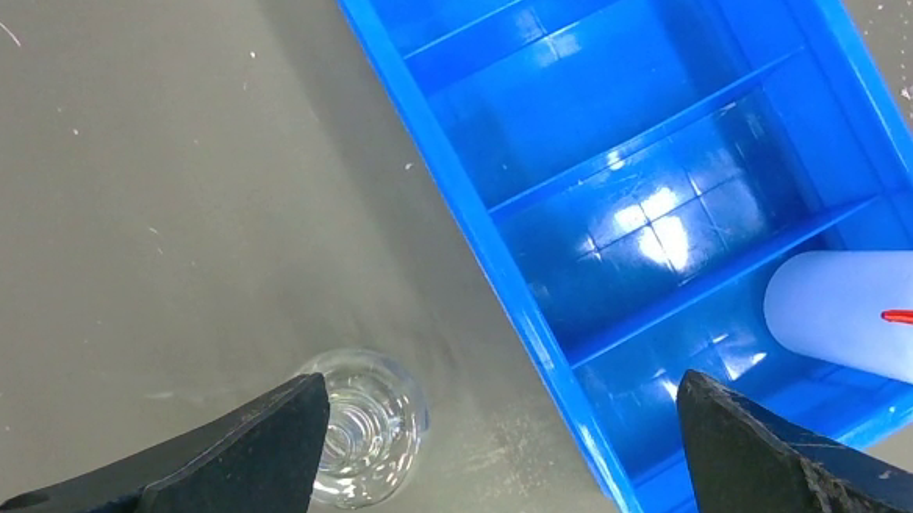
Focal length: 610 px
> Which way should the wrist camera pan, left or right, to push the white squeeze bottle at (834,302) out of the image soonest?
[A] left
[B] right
[A]
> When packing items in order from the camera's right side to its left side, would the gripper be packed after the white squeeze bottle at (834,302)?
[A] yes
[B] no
[A]
